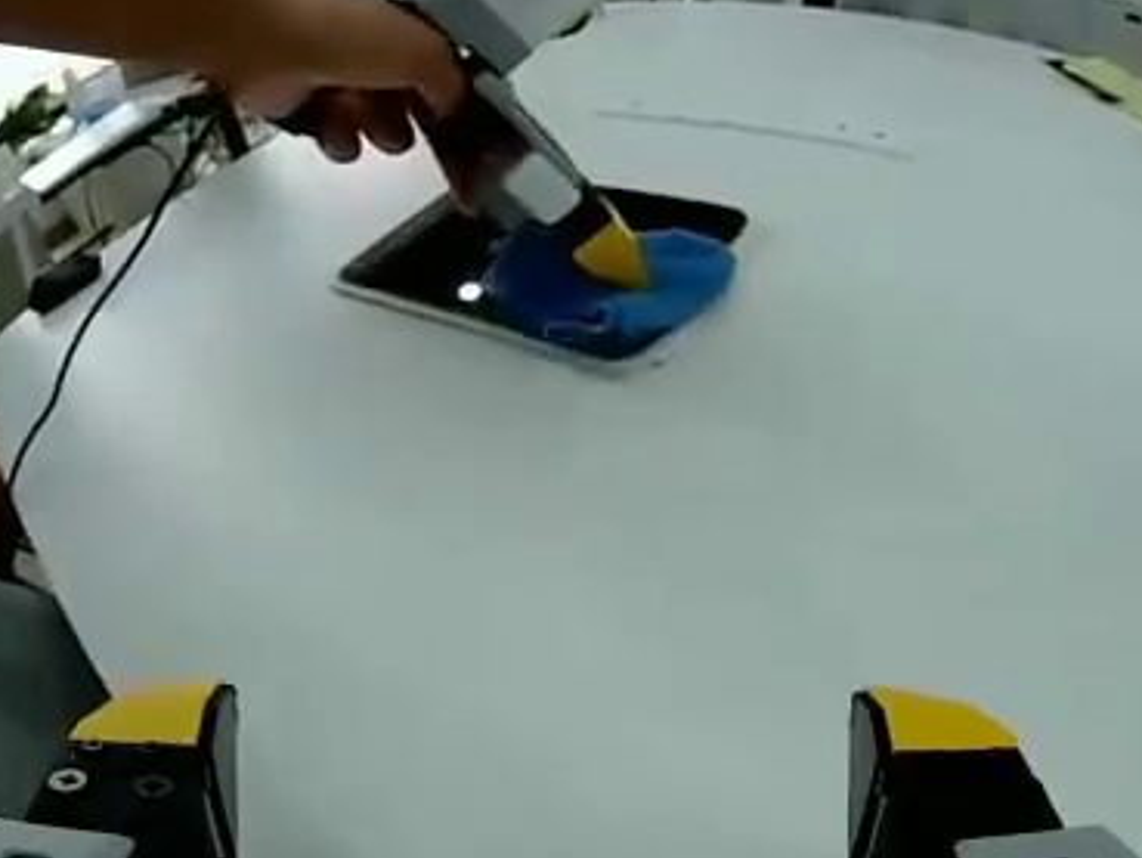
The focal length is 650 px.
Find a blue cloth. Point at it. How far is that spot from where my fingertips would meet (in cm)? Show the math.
Where the fingertips would meet: at (561, 665), depth ≈ 12.8 cm
Blue cloth: at (546, 295), depth ≈ 30.6 cm
Ahead = object depth - fingertip depth = 30.6 - 12.8 = 17.8 cm
Right of the fingertips ≈ 0.7 cm
Down from the fingertips ≈ -10.4 cm
Total distance = sqrt(ahead^2 + right^2 + down^2) = sqrt(17.8^2 + 0.7^2 + (-10.4)^2) = 20.6 cm
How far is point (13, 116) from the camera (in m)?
2.184
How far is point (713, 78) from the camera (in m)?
0.600
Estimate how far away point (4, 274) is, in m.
1.662
